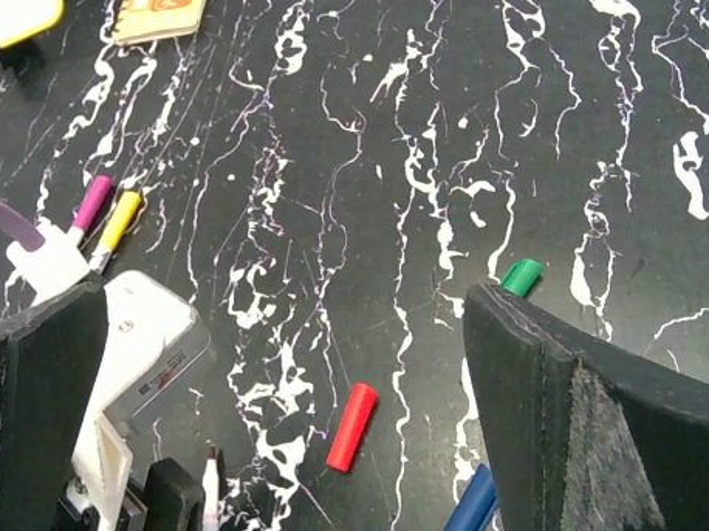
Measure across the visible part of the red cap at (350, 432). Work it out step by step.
Actual size ≈ 4.2 cm
Edges: (337, 468), (368, 385)
Size in the image = √((368 - 337)² + (468 - 385)²) = 89 px
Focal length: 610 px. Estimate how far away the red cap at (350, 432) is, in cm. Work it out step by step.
Depth = focal length × actual size / size in the image = 610 × 4.2 / 89 = 28.8 cm
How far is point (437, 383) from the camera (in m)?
0.306
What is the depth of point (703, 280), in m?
0.288
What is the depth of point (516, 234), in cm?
32.9
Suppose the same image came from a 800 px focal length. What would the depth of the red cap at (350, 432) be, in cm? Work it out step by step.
Depth = focal length × actual size / size in the image = 800 × 4.2 / 89 = 37.8 cm
